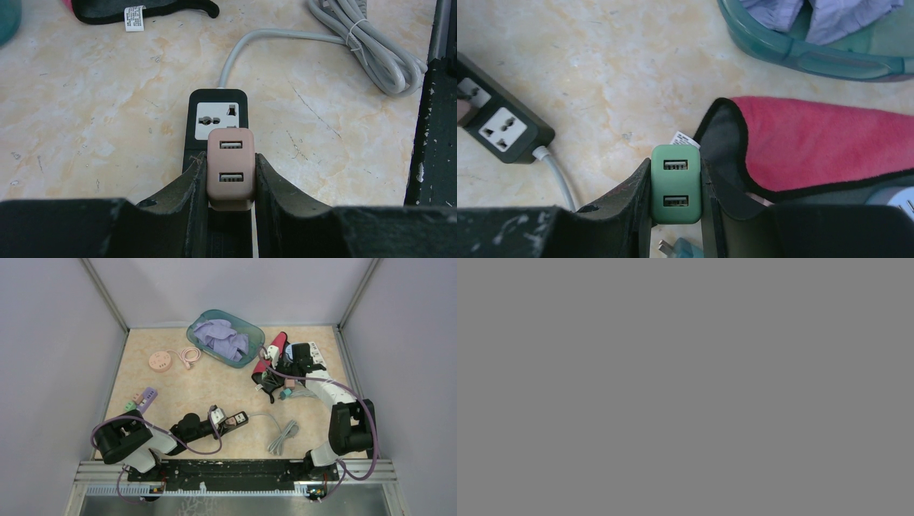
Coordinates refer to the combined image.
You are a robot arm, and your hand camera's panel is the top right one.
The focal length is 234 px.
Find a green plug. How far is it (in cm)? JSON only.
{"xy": [675, 184], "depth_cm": 11.5}
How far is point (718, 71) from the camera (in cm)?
28.0
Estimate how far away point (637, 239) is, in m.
0.077
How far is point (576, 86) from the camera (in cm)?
27.0
